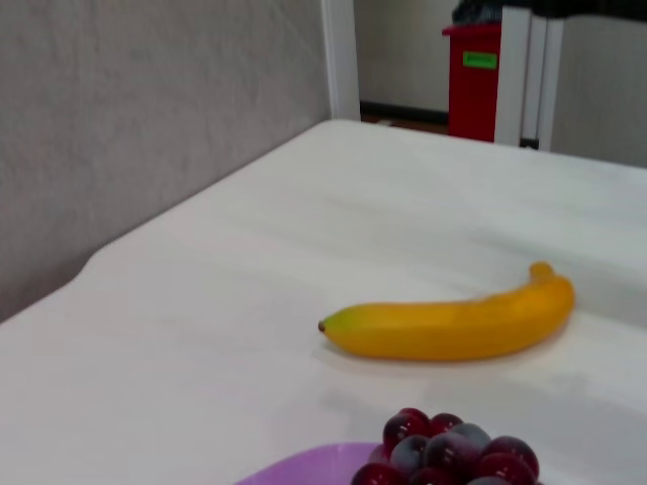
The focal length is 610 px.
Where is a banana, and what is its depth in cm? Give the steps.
Pixel: (450, 324)
Edges: (343, 350), (574, 296)
Span in pixels = √((574 − 343)² + (350 − 296)²) = 237 px
True span ≈ 16.8 cm
Distance from the camera = focal length × true span / span in pixels = 610 × 16.8 / 237 = 43.2 cm
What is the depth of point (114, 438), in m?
0.395
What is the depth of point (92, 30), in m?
0.542
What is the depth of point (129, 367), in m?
0.451
